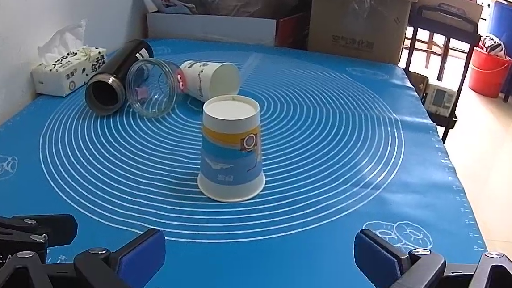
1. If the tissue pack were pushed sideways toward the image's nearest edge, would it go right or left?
left
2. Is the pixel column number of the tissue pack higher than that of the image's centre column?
no
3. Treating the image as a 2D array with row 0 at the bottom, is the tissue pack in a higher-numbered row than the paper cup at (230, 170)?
yes
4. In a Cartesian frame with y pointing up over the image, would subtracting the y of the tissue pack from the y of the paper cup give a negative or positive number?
negative
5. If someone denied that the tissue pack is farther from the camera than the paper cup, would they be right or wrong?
wrong
